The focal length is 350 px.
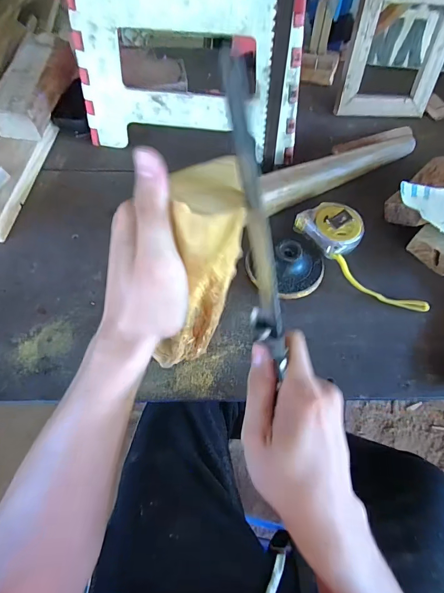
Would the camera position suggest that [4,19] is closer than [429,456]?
No

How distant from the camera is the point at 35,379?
0.356 metres

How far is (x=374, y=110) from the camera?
558 mm

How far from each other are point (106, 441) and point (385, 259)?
37.4cm

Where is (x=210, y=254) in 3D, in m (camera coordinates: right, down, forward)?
(-0.006, -0.025, 0.216)

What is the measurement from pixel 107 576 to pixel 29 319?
1.078ft

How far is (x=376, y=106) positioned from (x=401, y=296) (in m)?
0.330

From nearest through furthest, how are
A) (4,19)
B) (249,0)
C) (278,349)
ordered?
(278,349) → (249,0) → (4,19)

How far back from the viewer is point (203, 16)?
399 millimetres

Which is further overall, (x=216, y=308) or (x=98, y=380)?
(x=216, y=308)

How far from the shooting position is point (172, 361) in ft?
1.118

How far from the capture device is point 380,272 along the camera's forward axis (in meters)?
0.427

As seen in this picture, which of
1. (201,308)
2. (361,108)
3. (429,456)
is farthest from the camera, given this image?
(429,456)

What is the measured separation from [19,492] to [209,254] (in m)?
0.221

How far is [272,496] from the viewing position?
0.225 meters

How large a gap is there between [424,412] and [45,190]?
1166 millimetres

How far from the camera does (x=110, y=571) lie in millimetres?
420

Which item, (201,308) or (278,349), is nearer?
(278,349)

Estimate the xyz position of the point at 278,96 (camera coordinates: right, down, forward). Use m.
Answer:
(0.065, -0.221, 0.406)

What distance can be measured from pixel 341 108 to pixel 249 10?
9.15 inches

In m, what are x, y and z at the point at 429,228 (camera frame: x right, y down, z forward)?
(0.246, -0.078, 0.416)

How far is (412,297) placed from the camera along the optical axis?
40.3 centimetres

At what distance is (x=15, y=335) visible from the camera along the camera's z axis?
14.81 inches
